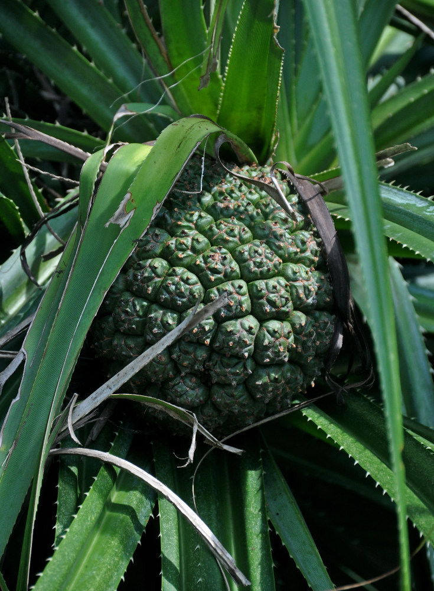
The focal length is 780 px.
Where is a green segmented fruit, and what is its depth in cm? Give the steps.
Position in the image: (254, 314)
Endpoints: (209, 427), (237, 167)
Size in pixels = sqrt((237 - 209)**2 + (427 - 167)**2) = 262 px
Physical size ~ 19.0 cm
Depth = focal length * physical size / size in pixels = 780 * 19.0 / 262 = 56.6 cm
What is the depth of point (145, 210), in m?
0.503
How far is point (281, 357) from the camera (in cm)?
56.4
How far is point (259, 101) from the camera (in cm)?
59.8
